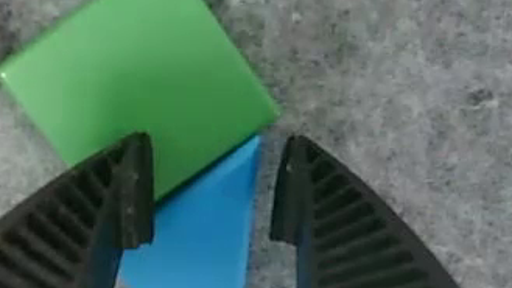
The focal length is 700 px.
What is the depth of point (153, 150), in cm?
12.2
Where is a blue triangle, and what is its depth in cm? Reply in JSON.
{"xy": [189, 277], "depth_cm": 12.5}
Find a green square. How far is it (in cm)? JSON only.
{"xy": [143, 59], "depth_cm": 11.9}
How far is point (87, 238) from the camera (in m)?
0.099
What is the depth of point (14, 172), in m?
0.128
